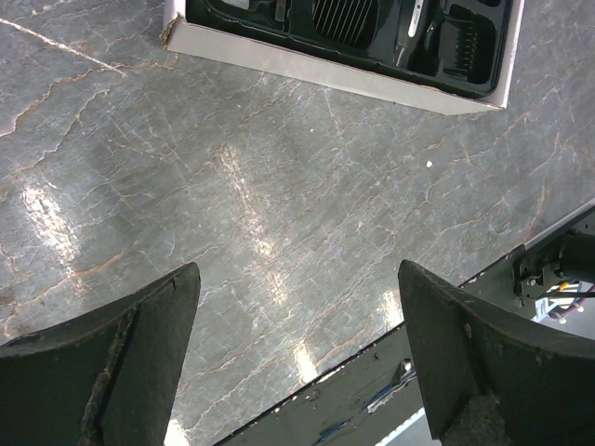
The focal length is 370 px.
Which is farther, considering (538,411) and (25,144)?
(25,144)

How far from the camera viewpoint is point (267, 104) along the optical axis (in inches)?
10.86

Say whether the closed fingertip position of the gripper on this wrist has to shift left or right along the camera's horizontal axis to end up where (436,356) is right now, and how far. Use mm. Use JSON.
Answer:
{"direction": "right", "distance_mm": 41}

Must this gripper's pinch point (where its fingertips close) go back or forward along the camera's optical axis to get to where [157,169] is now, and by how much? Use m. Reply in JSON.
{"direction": "forward", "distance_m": 0.099}

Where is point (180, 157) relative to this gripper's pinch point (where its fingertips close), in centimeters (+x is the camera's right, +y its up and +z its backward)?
(-8.3, 6.5, -10.5)

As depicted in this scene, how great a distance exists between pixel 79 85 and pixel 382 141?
0.777ft

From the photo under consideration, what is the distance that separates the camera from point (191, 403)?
29.0cm

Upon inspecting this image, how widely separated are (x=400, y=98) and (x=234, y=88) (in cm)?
14.0

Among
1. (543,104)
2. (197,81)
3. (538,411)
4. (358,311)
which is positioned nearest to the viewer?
(538,411)

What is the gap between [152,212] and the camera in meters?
0.25

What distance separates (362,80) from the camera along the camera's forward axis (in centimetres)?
26.6

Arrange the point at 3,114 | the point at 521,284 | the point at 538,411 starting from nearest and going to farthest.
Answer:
the point at 538,411 < the point at 3,114 < the point at 521,284

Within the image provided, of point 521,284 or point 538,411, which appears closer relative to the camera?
point 538,411

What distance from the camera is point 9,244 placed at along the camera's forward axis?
217mm

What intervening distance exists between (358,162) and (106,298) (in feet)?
0.74

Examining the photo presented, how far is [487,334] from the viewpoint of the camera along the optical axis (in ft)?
0.26

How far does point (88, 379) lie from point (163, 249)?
197mm

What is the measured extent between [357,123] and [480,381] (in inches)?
10.43

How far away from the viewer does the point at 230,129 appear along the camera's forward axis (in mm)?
266

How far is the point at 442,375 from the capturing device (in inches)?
4.01

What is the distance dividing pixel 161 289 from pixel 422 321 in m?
0.08

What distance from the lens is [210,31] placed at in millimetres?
196

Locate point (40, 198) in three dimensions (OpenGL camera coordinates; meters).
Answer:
(-0.160, 0.016, -0.220)

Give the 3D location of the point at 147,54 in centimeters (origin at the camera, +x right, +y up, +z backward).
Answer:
(-10.0, 11.0, -23.3)

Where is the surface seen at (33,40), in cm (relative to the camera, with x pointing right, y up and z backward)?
(-15.4, 10.5, -20.6)

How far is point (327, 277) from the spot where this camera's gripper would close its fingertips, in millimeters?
184

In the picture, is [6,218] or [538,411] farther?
[6,218]
